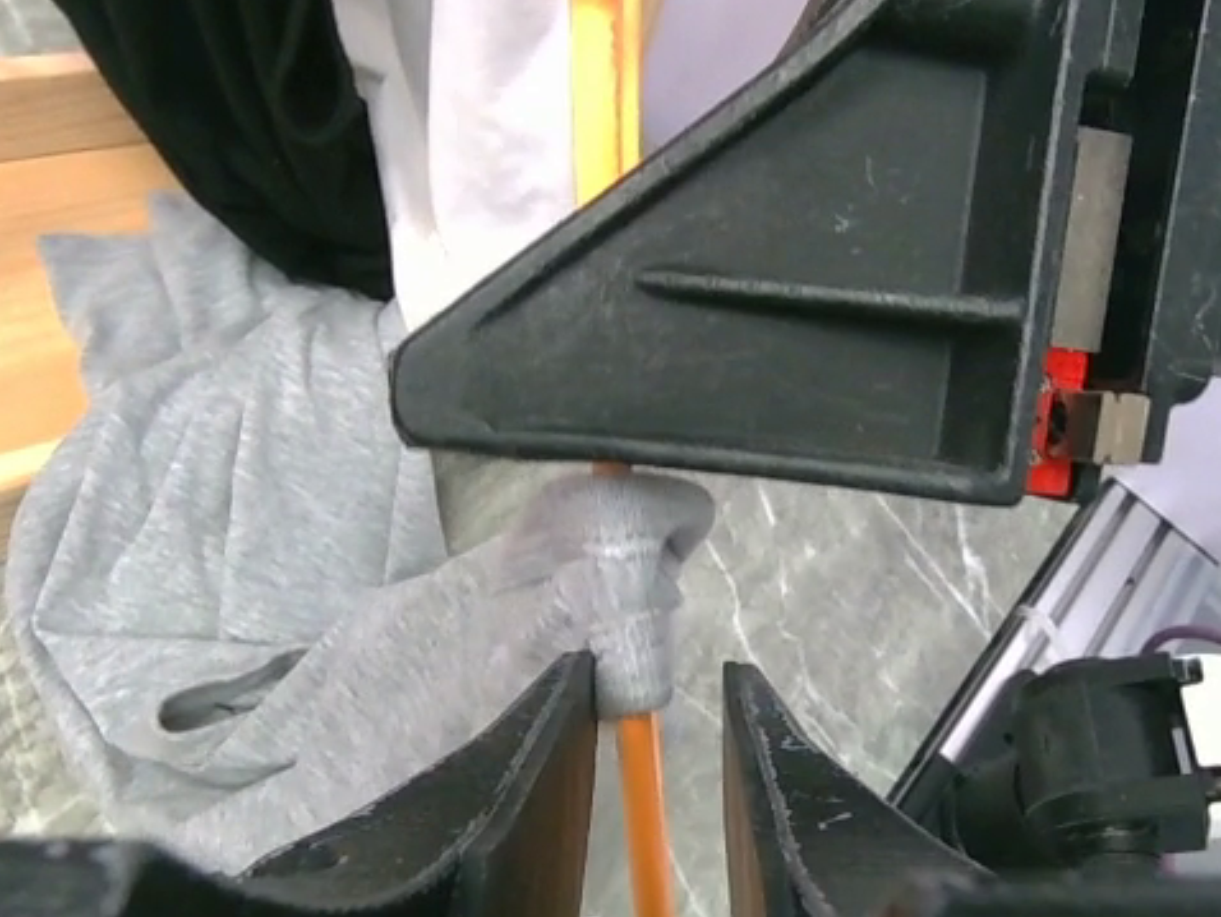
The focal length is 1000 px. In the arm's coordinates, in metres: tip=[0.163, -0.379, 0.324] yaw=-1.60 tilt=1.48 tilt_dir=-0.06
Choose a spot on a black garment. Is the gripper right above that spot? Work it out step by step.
Black garment: at (213, 44)
Going straight down, the gripper lands at: (661, 681)
Error right in the image: about -0.140 m
Error up in the image: about 0.277 m
Image right, in the arm's axes = (cos(yaw), sin(yaw)) = (cos(-1.60), sin(-1.60)) = (-0.029, -1.000)
Image up, in the arm's axes = (-sin(yaw), cos(yaw)) = (1.000, -0.029)
Move = error right * image right + error up * image up = -0.140 * (-0.029, -1.000) + 0.277 * (1.000, -0.029) = (0.281, 0.132) m
New position = tip + move = (0.163, -0.379) + (0.281, 0.132) = (0.444, -0.247) m
Length of the move = sqrt(0.281^2 + 0.132^2) = 0.310 m
Lined up (within 0.02 m)? 0.310 >= 0.02, so no
